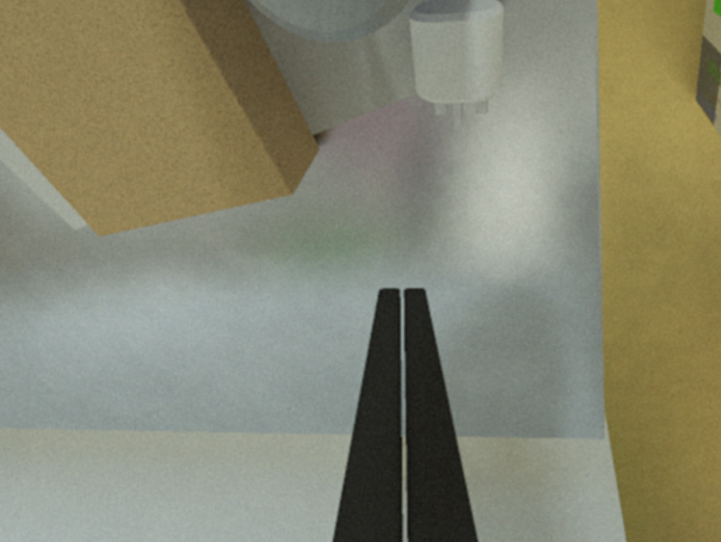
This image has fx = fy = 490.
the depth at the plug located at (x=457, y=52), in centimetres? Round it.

21 centimetres.

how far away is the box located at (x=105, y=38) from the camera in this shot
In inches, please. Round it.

9 inches.

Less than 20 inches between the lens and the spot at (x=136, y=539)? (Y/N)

N.

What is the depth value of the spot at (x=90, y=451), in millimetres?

793 millimetres.

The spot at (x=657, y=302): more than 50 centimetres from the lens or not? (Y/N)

Y.

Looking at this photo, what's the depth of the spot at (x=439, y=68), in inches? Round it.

9 inches.

